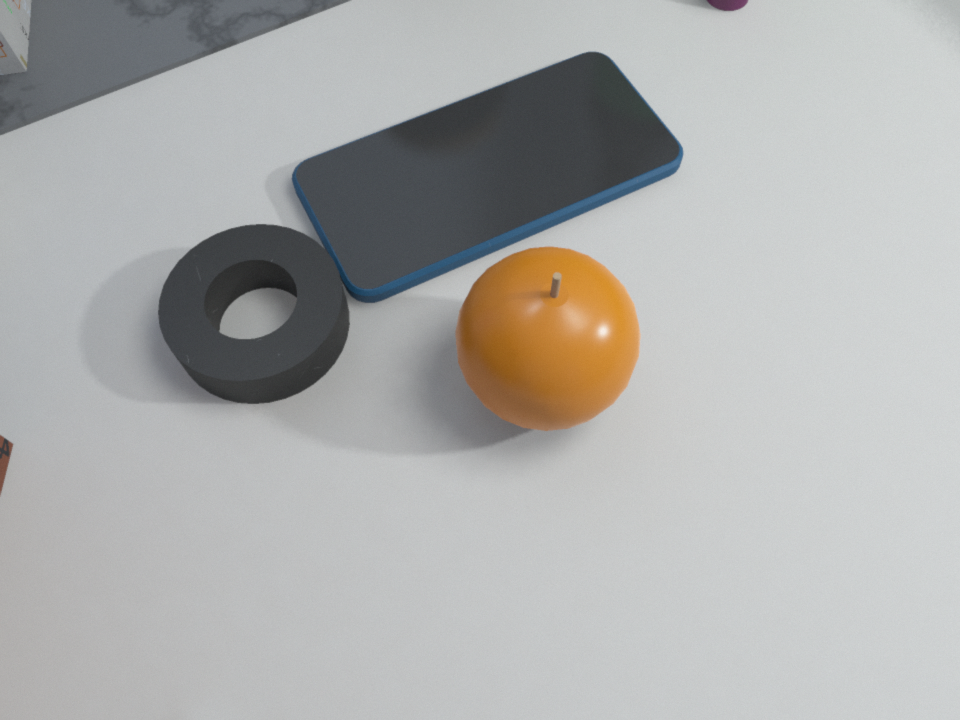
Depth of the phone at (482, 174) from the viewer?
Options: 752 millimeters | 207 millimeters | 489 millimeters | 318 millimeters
318 millimeters
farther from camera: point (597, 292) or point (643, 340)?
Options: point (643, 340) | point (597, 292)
point (643, 340)
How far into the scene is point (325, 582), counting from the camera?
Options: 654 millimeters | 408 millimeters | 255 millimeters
255 millimeters
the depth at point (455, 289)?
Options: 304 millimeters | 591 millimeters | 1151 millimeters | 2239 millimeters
304 millimeters
